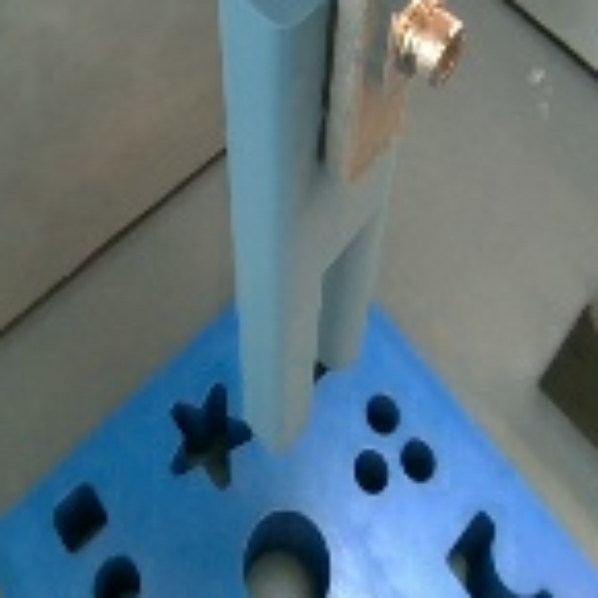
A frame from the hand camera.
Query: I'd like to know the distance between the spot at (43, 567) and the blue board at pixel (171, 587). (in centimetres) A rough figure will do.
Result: 6 centimeters
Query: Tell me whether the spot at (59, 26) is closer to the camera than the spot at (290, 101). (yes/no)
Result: no
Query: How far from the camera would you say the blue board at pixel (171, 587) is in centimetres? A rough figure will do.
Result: 32 centimeters
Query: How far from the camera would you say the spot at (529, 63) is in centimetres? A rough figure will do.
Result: 57 centimeters
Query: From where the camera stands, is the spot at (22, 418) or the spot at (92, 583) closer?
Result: the spot at (92, 583)
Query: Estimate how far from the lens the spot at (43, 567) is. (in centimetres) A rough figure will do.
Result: 32 centimeters
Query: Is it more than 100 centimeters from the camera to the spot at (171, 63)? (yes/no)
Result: no
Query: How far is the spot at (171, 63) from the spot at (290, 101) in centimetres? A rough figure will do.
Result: 36 centimeters
